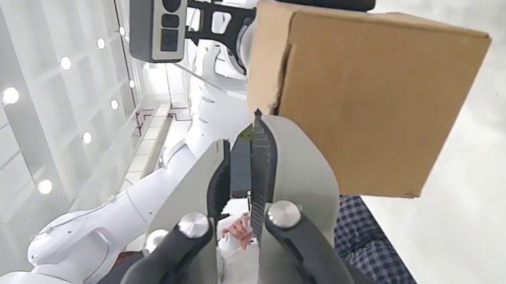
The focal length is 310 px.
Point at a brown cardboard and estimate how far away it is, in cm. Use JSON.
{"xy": [378, 89], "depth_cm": 14.0}
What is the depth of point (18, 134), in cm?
414.5
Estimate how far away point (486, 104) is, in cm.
23.9
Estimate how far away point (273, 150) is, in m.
0.104
